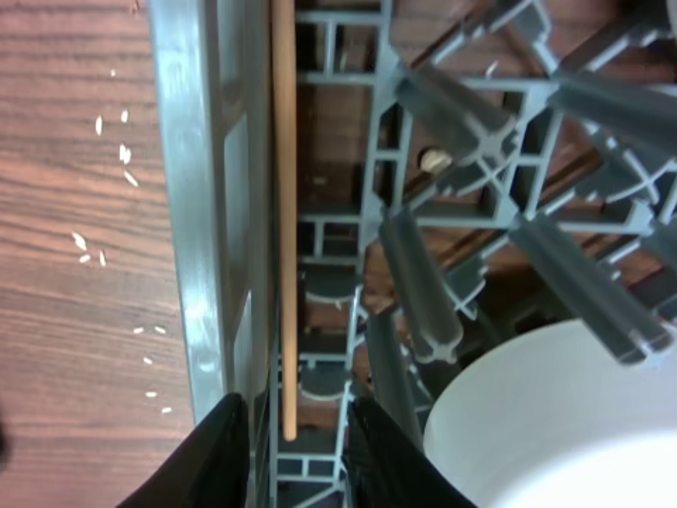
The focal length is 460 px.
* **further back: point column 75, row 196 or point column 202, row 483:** point column 75, row 196
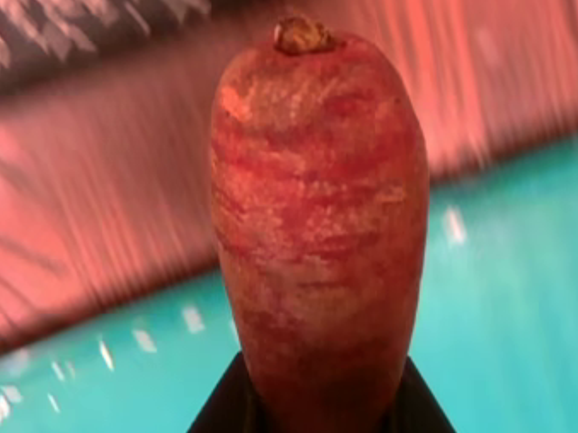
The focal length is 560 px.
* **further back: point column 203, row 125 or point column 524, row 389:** point column 524, row 389
